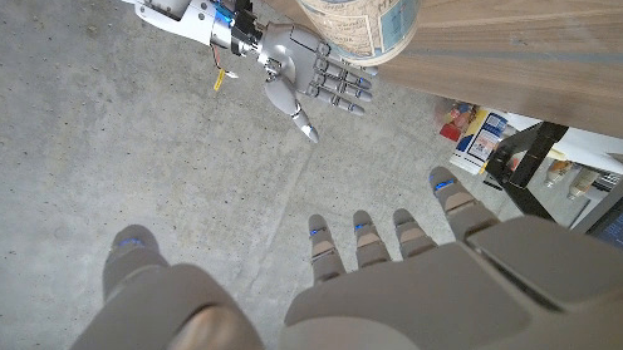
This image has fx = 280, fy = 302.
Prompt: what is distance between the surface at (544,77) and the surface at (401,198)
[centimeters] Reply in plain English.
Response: 85.8 centimetres or so.

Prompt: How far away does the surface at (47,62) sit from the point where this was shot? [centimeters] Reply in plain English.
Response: That's 70.1 centimetres.

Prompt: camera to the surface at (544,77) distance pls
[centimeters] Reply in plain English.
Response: I'd say 39.1 centimetres.

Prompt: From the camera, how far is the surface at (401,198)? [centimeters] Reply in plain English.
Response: I'd say 121.7 centimetres.

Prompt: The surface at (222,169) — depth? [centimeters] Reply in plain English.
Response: It's roughly 92.7 centimetres from the lens.

